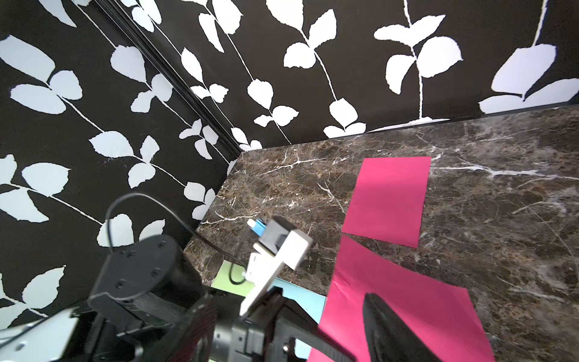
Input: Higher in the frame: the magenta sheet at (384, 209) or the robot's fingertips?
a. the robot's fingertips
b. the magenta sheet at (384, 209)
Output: b.
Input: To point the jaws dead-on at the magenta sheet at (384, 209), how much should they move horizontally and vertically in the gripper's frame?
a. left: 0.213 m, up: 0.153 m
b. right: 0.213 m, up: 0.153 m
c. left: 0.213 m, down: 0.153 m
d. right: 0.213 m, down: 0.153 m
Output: d.
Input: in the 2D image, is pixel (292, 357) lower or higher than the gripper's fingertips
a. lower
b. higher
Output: a.
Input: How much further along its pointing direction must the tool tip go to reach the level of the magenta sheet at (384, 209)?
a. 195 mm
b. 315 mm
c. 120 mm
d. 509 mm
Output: b.
